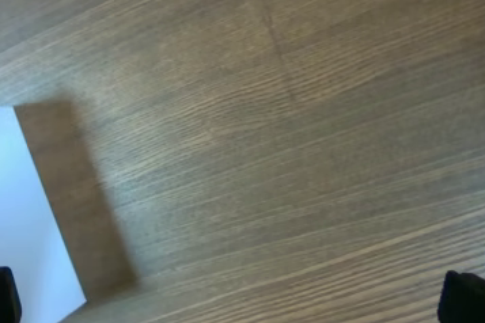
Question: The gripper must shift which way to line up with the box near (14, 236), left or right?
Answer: Left.

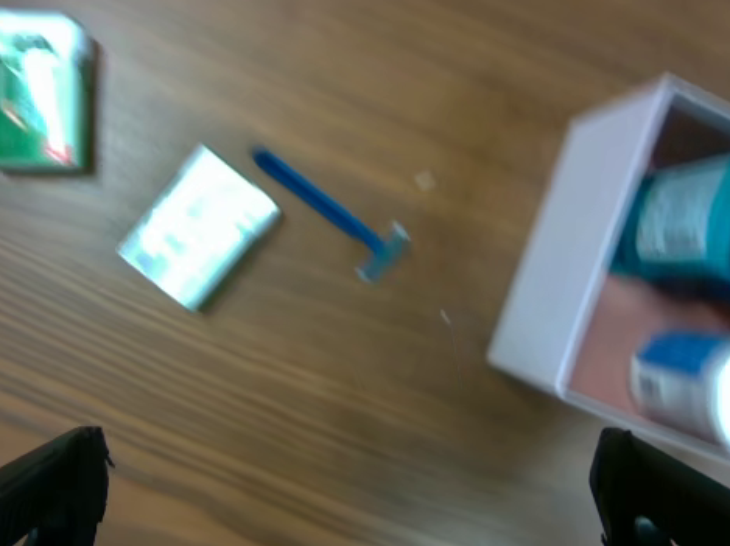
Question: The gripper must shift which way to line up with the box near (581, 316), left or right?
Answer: Right.

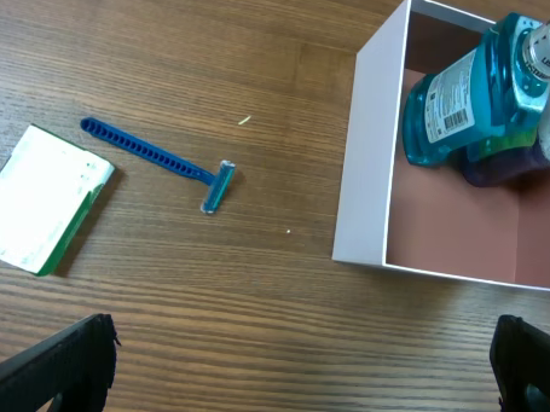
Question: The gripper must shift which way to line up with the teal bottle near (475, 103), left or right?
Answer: Right.

